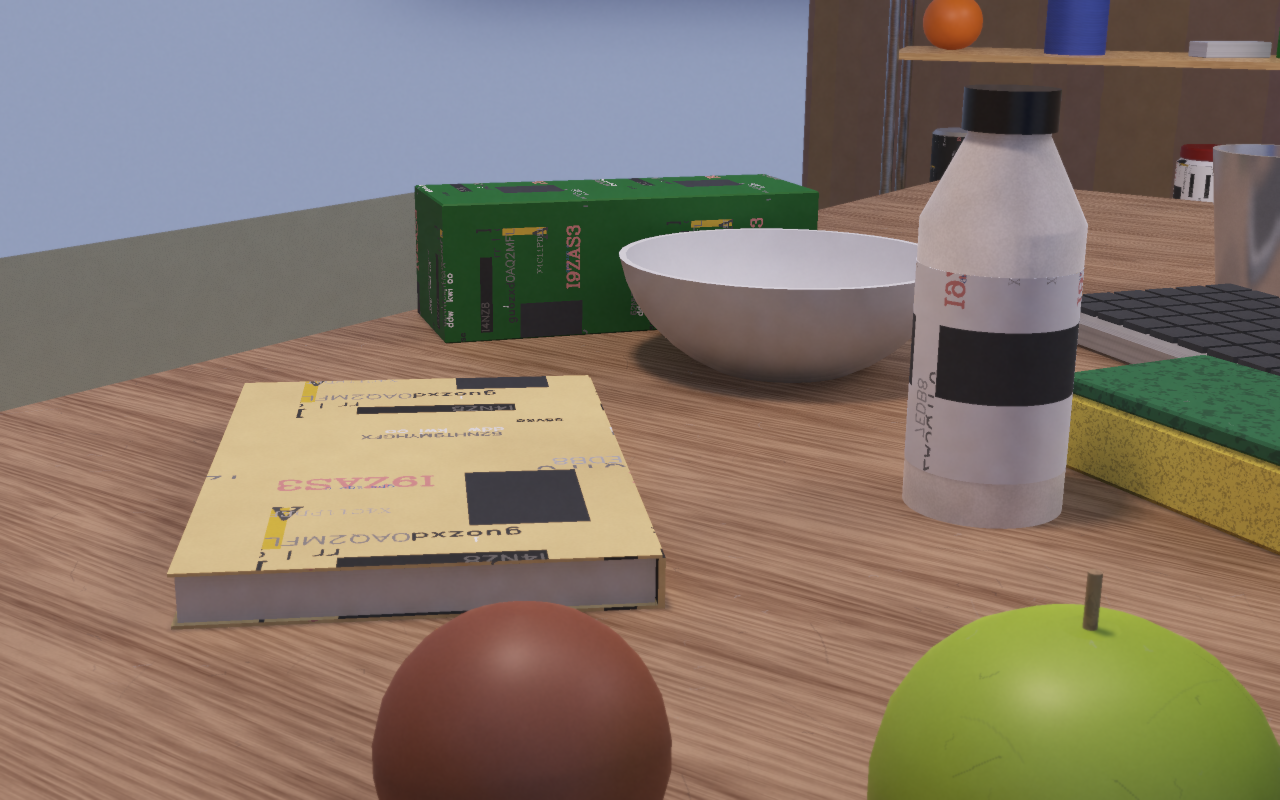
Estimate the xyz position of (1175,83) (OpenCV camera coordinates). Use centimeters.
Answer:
(149.3, -88.2, 431.3)

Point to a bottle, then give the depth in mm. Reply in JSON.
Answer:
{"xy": [996, 319], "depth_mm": 479}

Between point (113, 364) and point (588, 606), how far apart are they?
3.56 metres

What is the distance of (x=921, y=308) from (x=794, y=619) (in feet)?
0.41

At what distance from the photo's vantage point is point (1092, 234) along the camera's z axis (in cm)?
105.6

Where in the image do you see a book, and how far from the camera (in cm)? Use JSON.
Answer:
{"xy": [414, 505], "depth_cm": 46.4}

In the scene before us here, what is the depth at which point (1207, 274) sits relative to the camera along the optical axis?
3.022ft

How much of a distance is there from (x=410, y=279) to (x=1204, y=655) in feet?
15.22

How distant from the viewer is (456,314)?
2.382ft

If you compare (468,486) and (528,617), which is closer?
(528,617)

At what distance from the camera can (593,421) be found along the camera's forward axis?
55.2 centimetres

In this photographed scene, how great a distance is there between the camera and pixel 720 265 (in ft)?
2.46

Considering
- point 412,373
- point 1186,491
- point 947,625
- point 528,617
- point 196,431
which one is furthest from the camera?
point 412,373

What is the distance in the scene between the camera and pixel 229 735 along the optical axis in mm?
358

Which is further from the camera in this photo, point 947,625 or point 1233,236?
point 1233,236

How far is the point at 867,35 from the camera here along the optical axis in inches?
214.31

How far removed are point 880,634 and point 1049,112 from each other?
0.17 metres

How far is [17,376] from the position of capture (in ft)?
11.93

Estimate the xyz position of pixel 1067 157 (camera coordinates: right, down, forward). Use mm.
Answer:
(1298, -736, 4698)
